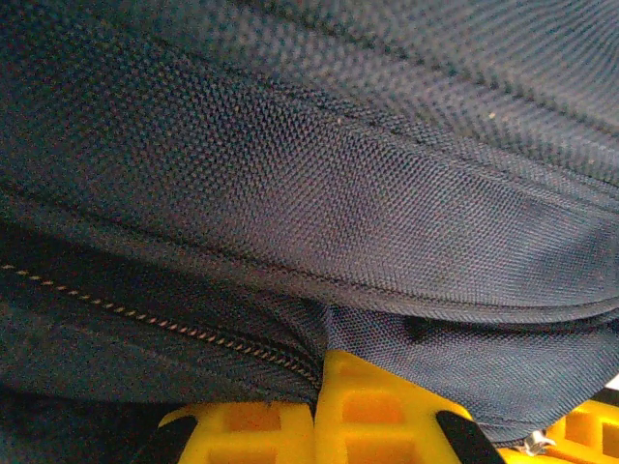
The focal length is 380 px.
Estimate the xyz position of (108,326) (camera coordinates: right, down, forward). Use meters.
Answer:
(-0.033, 0.015, 0.061)

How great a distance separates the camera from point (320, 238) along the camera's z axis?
6.5cm

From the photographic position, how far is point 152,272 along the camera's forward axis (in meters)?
0.069

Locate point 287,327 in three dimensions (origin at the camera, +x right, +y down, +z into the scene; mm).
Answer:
(-4, 18, 73)

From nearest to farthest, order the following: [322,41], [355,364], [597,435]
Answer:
[322,41], [355,364], [597,435]

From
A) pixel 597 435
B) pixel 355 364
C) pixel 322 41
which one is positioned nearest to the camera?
pixel 322 41

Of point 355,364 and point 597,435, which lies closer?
point 355,364

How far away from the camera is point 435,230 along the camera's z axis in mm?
68

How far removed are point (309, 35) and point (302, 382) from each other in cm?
5.7

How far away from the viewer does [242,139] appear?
0.178 feet

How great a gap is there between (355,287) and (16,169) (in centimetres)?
5.5

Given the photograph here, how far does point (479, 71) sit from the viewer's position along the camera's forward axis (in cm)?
5.4

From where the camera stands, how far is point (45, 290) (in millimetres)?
60

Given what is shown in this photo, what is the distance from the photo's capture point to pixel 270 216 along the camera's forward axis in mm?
61

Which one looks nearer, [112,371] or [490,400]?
[112,371]

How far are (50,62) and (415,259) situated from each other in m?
0.063

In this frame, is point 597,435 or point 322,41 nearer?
point 322,41

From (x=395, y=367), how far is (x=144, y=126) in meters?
0.077

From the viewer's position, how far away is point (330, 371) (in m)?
0.079

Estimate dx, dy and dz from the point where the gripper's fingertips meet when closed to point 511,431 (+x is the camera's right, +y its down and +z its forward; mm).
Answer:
(56, 23, 14)

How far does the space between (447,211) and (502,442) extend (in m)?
0.087

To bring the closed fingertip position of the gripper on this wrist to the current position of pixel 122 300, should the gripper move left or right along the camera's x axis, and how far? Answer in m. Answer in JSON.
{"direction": "left", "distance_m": 0.034}

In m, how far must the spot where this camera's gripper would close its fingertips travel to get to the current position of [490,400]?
0.047

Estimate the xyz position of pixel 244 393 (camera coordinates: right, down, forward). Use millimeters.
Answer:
(-12, 28, 66)

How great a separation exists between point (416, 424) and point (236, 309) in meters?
0.036

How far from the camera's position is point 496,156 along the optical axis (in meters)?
0.061

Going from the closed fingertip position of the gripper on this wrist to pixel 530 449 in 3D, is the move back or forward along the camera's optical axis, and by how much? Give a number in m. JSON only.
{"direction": "forward", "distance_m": 0.030}
